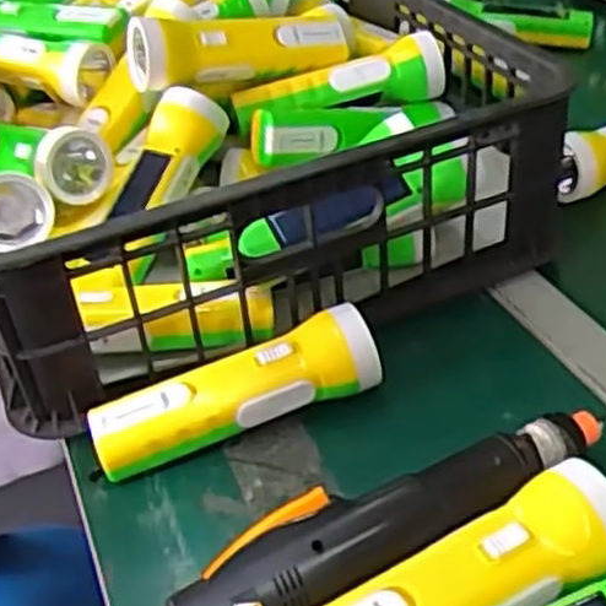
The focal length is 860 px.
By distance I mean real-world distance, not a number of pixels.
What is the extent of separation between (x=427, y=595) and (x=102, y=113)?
17.38 inches

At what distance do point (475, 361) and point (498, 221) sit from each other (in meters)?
0.121

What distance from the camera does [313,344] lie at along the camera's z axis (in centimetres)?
51.3

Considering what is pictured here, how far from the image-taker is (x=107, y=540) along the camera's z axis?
1.543 ft

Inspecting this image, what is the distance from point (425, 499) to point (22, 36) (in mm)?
486

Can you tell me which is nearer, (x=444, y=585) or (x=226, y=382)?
(x=444, y=585)

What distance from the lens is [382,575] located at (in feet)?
1.317

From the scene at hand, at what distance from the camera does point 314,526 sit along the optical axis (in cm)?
41.7

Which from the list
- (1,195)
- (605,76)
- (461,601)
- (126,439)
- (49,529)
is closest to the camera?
(461,601)

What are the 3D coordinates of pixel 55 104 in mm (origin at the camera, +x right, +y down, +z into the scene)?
(-212, -170, 725)

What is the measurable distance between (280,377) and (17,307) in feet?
0.499

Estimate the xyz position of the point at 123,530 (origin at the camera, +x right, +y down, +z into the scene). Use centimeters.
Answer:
(-9.7, 12.3, 47.3)

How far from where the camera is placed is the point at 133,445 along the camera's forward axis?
483 mm

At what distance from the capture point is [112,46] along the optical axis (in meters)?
0.676

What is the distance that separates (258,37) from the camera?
0.645m

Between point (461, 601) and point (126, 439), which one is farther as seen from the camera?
point (126, 439)

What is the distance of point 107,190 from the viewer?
2.007ft

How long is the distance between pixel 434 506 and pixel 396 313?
187 mm

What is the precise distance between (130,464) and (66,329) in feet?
0.274

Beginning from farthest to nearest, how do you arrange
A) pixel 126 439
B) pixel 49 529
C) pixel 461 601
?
1. pixel 49 529
2. pixel 126 439
3. pixel 461 601

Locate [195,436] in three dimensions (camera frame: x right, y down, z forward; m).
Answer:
(-0.060, 0.075, 0.490)

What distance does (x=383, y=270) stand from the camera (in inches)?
24.05

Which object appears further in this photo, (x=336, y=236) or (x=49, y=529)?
(x=49, y=529)
